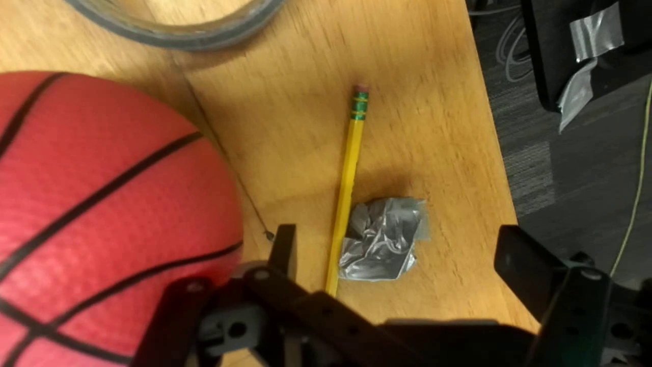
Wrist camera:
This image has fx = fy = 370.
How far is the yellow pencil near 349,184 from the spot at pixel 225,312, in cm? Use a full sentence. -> Measured in 3D, the distance from the yellow pencil near 349,184 to the spot at pixel 225,312 is 10.4 cm.
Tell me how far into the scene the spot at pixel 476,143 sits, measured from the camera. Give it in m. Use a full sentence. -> The camera is separated from the spot at pixel 476,143 by 0.213 m.
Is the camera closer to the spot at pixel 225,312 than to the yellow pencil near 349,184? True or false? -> True.
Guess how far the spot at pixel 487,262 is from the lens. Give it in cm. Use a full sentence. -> The spot at pixel 487,262 has a depth from the camera of 24.2 cm.
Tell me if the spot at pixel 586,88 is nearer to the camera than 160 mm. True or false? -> False.
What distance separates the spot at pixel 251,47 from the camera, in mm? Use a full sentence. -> From the viewpoint of this photo, the spot at pixel 251,47 is 173 mm away.
